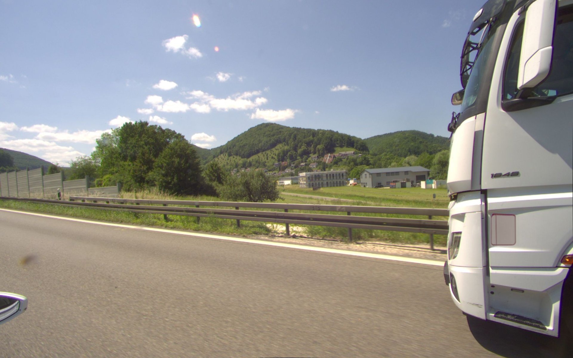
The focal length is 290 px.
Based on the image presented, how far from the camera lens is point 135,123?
68.7 meters

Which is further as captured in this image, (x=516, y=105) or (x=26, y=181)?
(x=26, y=181)

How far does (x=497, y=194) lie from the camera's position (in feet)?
9.59

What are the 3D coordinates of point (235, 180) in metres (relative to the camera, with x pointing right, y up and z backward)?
(-9.01, 0.72, -51.86)

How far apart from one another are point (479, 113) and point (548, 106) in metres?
0.87

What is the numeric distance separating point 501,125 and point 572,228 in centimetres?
97

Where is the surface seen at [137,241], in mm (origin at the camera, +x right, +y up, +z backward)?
(-4113, -1503, -8056)

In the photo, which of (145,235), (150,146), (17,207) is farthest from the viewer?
(150,146)

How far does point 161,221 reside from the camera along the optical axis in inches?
441

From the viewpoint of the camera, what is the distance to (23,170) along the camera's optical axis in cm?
2792

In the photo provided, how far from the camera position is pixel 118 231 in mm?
9841

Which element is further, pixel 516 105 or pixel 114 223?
pixel 114 223

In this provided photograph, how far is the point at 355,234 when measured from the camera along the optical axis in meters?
8.42

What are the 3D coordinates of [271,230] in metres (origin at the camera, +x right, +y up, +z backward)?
(-0.50, -1.45, -9.65)

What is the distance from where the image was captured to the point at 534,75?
8.10ft

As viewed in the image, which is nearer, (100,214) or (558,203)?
(558,203)

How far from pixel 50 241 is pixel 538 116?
10.6m

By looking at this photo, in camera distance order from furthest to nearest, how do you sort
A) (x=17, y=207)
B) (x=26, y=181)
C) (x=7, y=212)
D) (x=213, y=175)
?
(x=213, y=175) > (x=26, y=181) > (x=17, y=207) > (x=7, y=212)

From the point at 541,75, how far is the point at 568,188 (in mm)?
934

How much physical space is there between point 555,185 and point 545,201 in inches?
5.6

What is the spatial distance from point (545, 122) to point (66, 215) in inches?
729

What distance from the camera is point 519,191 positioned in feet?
8.45

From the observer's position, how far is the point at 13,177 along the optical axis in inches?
1195
